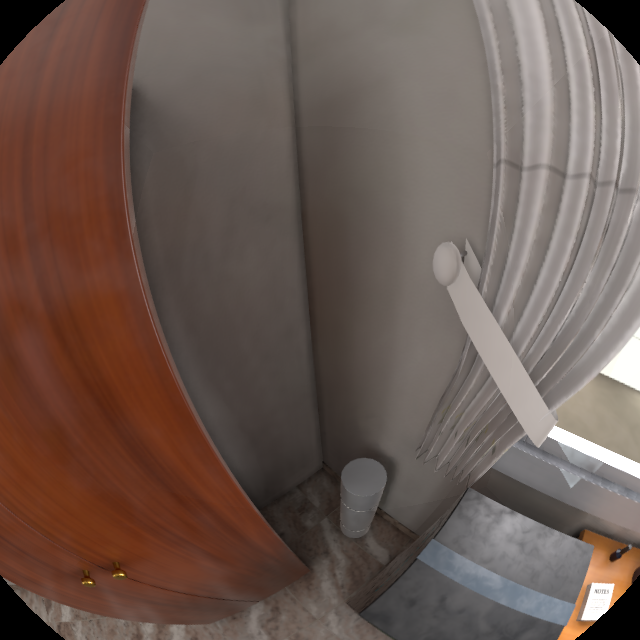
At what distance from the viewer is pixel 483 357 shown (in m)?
0.331

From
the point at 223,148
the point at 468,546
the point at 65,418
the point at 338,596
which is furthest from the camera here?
the point at 338,596

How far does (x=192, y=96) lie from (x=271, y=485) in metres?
1.531

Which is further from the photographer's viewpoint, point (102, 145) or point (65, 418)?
point (65, 418)

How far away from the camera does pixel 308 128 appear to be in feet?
1.806

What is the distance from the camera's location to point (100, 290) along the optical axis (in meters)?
0.115

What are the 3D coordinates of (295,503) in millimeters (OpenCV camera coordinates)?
(-132, 992, 1073)

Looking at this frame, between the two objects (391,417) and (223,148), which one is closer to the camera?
(223,148)

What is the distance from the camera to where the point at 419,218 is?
43.7 centimetres

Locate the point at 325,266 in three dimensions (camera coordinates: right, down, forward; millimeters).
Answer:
(16, -156, 708)

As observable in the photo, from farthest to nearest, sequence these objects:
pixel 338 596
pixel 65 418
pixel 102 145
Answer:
pixel 338 596 → pixel 65 418 → pixel 102 145

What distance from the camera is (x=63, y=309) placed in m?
0.098

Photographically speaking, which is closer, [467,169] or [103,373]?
[103,373]

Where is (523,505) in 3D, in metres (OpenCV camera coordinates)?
(0.559, 0.509, 0.369)

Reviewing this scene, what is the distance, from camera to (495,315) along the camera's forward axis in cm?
33.6

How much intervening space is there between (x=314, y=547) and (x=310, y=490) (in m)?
0.349

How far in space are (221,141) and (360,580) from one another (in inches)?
66.68

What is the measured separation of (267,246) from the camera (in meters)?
0.671

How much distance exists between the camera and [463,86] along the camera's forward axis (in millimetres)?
241

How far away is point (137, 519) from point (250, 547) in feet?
0.902

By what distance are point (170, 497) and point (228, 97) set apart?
32.25 inches

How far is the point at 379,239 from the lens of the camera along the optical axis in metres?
0.532

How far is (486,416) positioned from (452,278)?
0.290 meters
